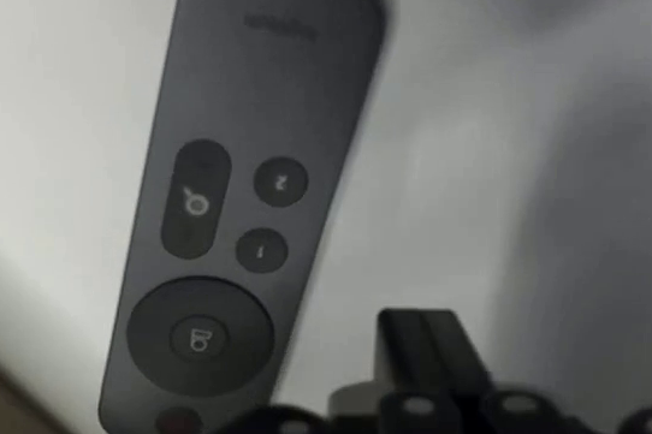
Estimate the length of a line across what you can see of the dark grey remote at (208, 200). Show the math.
Physical size ≈ 4.8 cm
Endpoints: (140, 187), (326, 225)
Size in the image = √((326 − 140)² + (225 − 187)²) = 190 px
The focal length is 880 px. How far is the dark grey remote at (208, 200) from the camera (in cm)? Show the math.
Depth = focal length × physical size ÷ size in the image = 880 × 4.8 ÷ 190 = 22.2 cm
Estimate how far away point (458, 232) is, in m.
0.233
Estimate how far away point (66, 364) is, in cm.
24.9
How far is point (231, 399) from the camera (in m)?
0.252
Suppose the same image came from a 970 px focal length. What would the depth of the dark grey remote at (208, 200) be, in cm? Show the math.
Depth = focal length × physical size ÷ size in the image = 970 × 4.8 ÷ 190 = 24.5 cm
